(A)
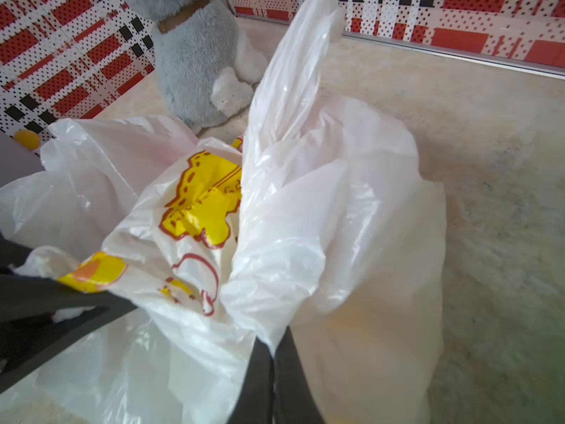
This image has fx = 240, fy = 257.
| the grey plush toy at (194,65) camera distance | 303 millimetres |
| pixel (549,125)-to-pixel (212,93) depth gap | 75 millimetres |
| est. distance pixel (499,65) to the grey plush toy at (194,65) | 395 millimetres |
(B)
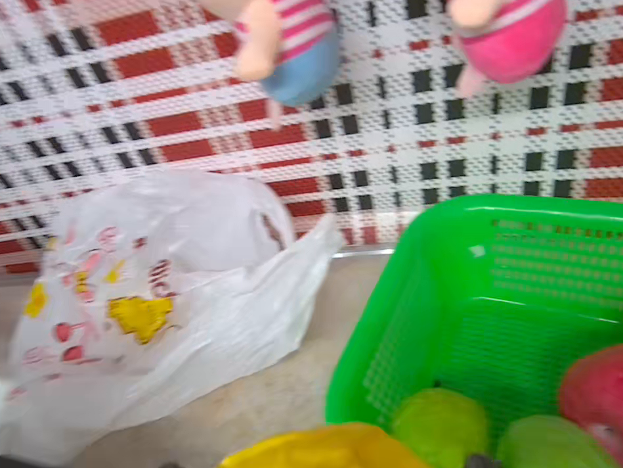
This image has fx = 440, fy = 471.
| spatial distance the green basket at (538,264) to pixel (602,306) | 61 millimetres |
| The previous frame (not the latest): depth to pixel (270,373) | 69 millimetres |
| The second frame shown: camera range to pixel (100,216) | 524 millimetres |
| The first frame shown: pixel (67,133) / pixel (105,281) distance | 134 millimetres |
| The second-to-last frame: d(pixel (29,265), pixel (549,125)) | 421 millimetres |
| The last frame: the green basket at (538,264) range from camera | 389 millimetres |
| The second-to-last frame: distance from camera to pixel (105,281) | 112 millimetres |
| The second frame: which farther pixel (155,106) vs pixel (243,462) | pixel (155,106) |
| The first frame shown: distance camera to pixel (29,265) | 107 millimetres |
